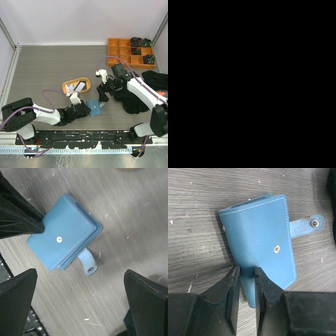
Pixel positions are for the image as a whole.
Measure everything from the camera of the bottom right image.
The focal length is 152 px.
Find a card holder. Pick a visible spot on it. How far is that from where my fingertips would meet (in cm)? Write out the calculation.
Where the fingertips would meet: at (246, 271), depth ≈ 14.9 cm
Card holder: at (258, 238), depth ≈ 14.3 cm
Forward = object depth - fingertip depth = 14.3 - 14.9 = -0.6 cm
Right of the fingertips ≈ 1.1 cm
Down from the fingertips ≈ -3.2 cm
Distance = √(forward² + right² + down²) = √((-0.6)² + 1.1² + (-3.2)²) = 3.4 cm
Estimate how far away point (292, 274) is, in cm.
18.0
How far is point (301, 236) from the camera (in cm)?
22.8
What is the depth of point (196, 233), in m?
0.131
